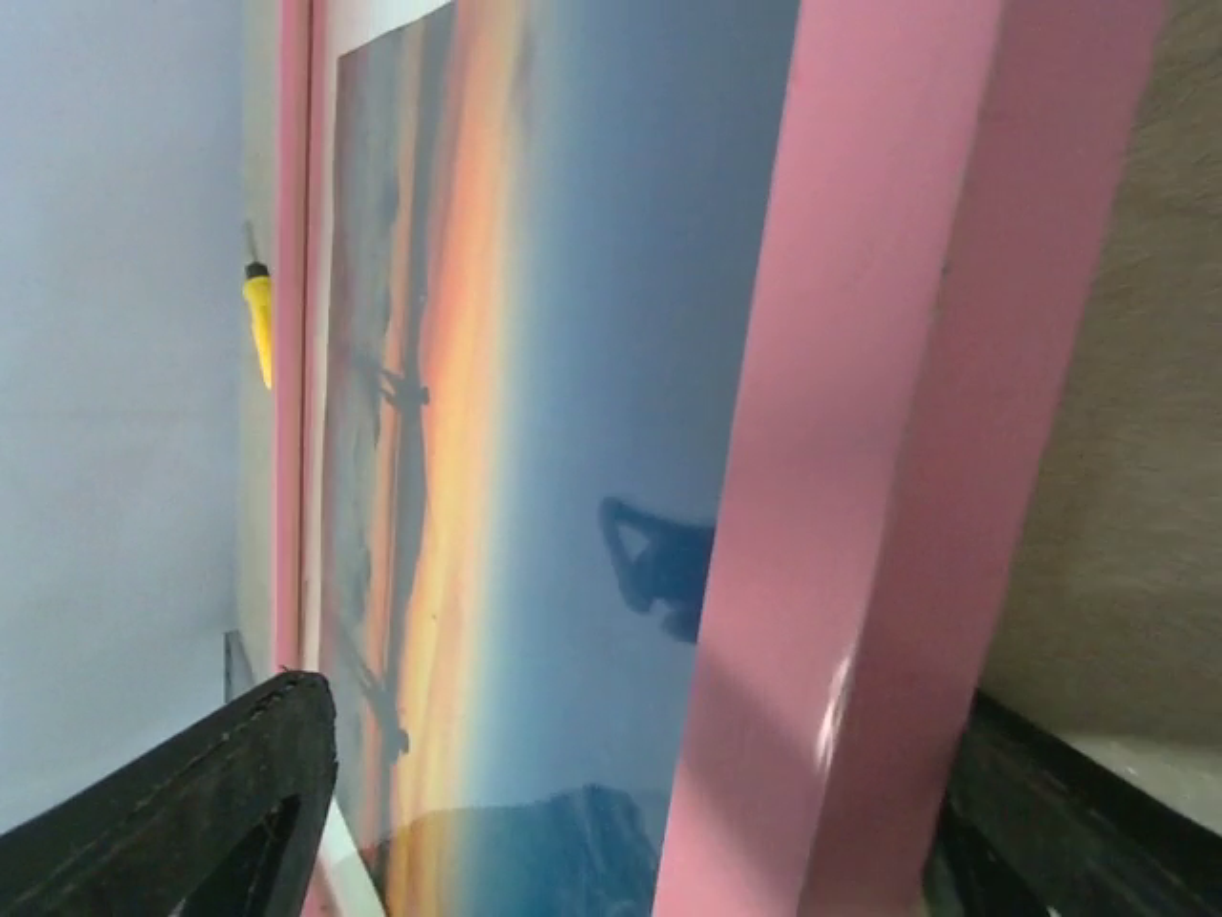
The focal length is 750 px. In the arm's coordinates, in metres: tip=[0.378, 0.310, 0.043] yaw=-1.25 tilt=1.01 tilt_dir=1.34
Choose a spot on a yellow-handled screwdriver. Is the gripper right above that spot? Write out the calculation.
Yellow-handled screwdriver: at (256, 287)
Where the gripper would land: (667, 702)
Offset right in the image ≈ -0.378 m
Offset up in the image ≈ 0.128 m
Image right, in the arm's axes = (cos(yaw), sin(yaw)) = (cos(-1.25), sin(-1.25)) = (0.315, -0.949)
Image up, in the arm's axes = (-sin(yaw), cos(yaw)) = (0.949, 0.315)
Move = offset right * image right + offset up * image up = -0.378 * (0.315, -0.949) + 0.128 * (0.949, 0.315) = (0.002, 0.399) m
New position = tip + move = (0.378, 0.310) + (0.002, 0.399) = (0.380, 0.709) m
Distance to move = sqrt(0.002^2 + 0.399^2) = 0.399 m
Lined up (within 0.02 m)? 0.399 >= 0.02, so no
